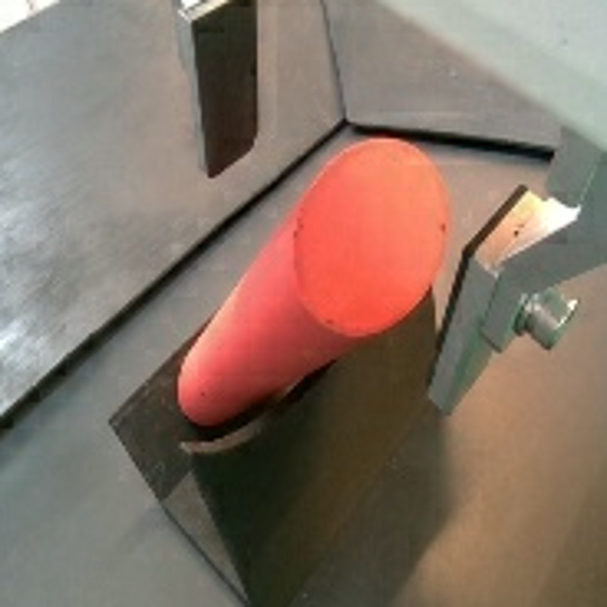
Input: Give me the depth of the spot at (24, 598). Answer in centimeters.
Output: 23.5
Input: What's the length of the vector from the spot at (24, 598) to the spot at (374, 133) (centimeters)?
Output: 36.8
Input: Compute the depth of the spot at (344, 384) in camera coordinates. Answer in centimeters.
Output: 19.5
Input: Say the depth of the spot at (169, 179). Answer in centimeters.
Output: 41.3
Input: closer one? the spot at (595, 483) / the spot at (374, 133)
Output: spot at (595, 483)
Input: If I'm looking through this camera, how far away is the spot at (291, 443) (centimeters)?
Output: 18.0
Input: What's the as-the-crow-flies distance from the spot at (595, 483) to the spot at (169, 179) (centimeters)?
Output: 33.3
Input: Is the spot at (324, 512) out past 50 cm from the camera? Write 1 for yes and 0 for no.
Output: 0
